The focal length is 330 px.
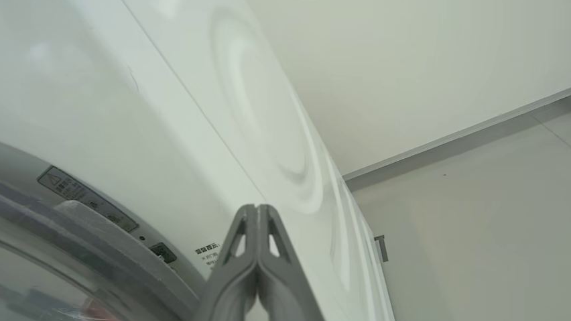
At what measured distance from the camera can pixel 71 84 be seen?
157 millimetres

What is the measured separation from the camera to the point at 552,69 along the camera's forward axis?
30.89 inches

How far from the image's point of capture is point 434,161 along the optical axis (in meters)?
0.956

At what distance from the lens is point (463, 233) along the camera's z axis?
710 mm

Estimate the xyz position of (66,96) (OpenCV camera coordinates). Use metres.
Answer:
(-0.109, -0.033, 0.159)

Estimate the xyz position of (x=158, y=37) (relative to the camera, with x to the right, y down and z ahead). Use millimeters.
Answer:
(-75, -72, 199)

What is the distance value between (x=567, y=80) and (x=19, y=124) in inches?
38.79

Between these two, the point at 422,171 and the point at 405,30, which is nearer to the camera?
the point at 405,30

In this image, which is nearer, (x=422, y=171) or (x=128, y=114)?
(x=128, y=114)

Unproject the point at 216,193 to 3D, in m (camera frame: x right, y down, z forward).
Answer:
(-0.040, 0.018, 0.188)

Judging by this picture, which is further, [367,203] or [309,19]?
[367,203]

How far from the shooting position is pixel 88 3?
15.2 centimetres

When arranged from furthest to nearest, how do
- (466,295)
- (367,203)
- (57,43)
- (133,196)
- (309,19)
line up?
(367,203) > (309,19) > (466,295) > (133,196) > (57,43)

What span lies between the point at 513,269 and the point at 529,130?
43.1 cm

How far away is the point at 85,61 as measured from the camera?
0.505 feet

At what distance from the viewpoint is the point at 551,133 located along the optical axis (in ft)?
2.755

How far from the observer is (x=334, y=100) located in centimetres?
81.7

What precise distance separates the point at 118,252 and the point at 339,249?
30.2 cm

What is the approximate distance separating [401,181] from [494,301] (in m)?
0.424

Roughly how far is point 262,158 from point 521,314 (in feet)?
1.694

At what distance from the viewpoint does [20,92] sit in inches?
6.20

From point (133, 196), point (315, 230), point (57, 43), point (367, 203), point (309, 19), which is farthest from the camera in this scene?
point (367, 203)

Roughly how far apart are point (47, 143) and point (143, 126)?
5.6 cm
